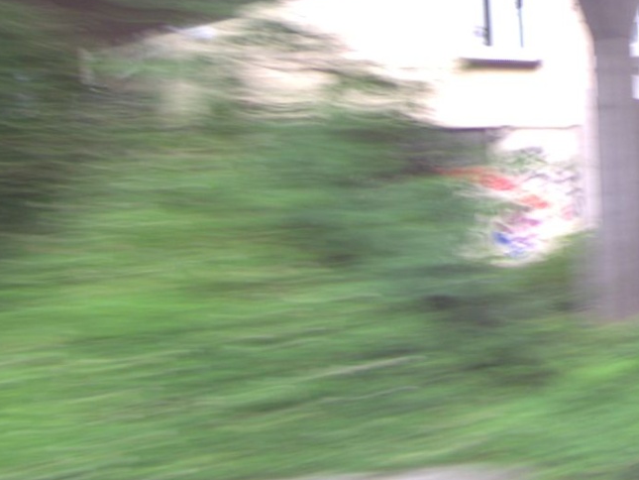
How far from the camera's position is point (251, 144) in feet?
20.5

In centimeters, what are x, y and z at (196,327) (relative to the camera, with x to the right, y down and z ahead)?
(-55, 40, 483)

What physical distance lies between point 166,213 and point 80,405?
5.62 ft

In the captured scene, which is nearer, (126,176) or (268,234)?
(268,234)

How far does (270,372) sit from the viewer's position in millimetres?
4738

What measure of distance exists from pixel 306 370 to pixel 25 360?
52.8 inches

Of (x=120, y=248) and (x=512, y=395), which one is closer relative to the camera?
(x=120, y=248)

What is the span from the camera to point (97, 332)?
4500 mm

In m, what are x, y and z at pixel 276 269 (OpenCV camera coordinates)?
(-0.20, 0.15, 5.15)

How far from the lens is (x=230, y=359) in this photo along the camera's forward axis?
4.70m

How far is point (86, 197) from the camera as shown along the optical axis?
626cm

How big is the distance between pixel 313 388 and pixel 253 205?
1.04 meters

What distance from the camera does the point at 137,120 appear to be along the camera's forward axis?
6.52m

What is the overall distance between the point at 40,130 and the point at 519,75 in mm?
12686

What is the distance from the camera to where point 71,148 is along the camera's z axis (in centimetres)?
730

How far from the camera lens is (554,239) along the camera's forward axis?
979 cm

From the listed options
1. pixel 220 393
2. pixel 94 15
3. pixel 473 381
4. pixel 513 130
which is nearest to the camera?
pixel 220 393

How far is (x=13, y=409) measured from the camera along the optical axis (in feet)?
15.0

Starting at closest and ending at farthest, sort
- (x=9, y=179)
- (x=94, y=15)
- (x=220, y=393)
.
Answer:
(x=220, y=393) < (x=9, y=179) < (x=94, y=15)

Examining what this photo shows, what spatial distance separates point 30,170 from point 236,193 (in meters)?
2.34

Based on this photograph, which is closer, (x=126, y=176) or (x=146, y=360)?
(x=146, y=360)

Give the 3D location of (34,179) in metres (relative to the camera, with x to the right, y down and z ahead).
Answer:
(-1.98, -0.41, 7.61)

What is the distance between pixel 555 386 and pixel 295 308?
182cm
